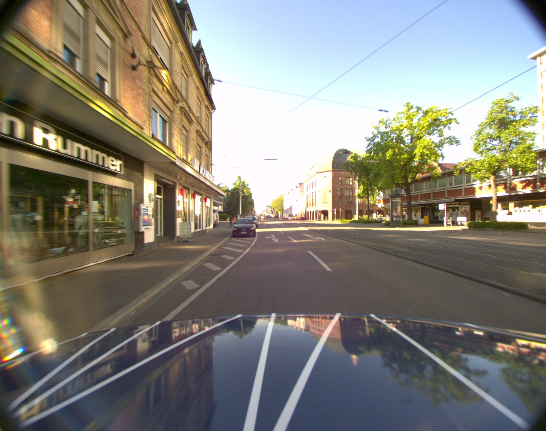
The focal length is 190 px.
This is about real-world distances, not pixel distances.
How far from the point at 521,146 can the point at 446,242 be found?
55.5ft

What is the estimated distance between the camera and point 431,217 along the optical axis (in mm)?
33046

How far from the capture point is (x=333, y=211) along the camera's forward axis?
6129 centimetres

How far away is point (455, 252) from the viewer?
304 inches

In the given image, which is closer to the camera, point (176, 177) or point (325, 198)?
point (176, 177)

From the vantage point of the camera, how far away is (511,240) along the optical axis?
12263mm

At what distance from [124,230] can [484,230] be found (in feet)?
93.5

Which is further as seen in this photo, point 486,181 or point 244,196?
point 244,196

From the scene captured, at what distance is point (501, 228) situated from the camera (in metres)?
18.3

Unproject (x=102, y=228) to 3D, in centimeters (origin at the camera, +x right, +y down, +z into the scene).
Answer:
(-596, 36, 666)

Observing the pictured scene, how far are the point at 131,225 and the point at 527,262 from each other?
516 inches

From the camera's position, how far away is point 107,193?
23.3 ft

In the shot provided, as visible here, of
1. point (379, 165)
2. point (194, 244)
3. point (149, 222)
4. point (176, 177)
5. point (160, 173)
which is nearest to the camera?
point (149, 222)

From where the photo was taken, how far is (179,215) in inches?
446

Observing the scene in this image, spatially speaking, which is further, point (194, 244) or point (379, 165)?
point (379, 165)

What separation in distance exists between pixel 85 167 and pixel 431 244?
14040 millimetres

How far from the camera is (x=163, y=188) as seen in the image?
34.2 feet

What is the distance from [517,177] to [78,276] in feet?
119

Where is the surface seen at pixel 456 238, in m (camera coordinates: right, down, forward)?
(12.18, 1.42, 12.83)

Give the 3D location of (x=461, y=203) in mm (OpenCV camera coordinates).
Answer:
(28023, -2062, 28628)

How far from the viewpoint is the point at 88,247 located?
5.18 metres

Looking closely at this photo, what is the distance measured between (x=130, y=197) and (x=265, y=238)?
908cm

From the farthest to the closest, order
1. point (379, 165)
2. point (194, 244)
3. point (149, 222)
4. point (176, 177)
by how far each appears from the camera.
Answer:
point (379, 165) > point (194, 244) > point (176, 177) > point (149, 222)
